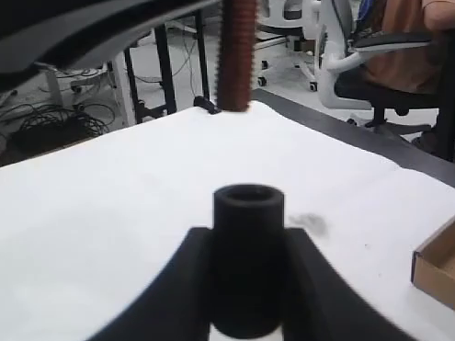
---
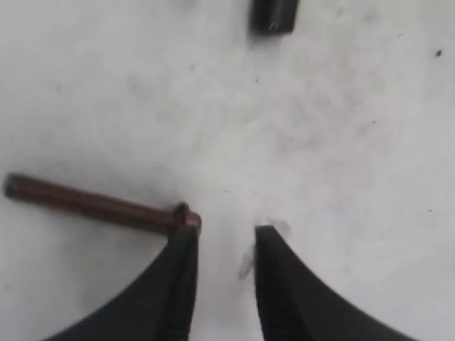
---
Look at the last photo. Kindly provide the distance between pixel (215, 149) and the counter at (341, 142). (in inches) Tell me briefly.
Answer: Pixel (215, 149) and the counter at (341, 142) are 3.0 inches apart.
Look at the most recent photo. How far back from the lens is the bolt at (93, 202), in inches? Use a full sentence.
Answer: The range from the camera to the bolt at (93, 202) is 5.3 inches.
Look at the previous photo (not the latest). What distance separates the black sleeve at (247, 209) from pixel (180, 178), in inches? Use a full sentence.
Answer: From the black sleeve at (247, 209) to pixel (180, 178) it is 22.3 inches.
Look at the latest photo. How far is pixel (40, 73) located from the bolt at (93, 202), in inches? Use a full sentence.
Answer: As the crow flies, pixel (40, 73) to the bolt at (93, 202) is 2.0 inches.
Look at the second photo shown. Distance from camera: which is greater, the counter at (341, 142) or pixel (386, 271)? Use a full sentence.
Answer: Between the counter at (341, 142) and pixel (386, 271), the greater distance from the camera belongs to pixel (386, 271).
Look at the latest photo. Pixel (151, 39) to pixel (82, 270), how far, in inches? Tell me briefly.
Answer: The 3D distance between pixel (151, 39) and pixel (82, 270) comes to 4.0 inches.
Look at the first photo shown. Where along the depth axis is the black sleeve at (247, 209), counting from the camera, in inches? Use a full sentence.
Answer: The depth at the black sleeve at (247, 209) is 4.2 inches.
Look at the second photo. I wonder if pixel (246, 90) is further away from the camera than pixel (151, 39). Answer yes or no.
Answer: Yes.
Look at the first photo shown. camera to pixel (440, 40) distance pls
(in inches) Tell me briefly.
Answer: The image puts pixel (440, 40) at a depth of 55.8 inches.
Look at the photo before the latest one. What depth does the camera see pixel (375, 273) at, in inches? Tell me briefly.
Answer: Measured from the camera, pixel (375, 273) is 19.1 inches away.
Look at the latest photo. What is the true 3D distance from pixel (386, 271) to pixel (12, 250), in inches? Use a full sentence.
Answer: A straight line from pixel (386, 271) to pixel (12, 250) would be 9.0 inches long.
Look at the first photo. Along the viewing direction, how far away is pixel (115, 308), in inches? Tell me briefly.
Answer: Pixel (115, 308) has a depth from the camera of 18.4 inches.
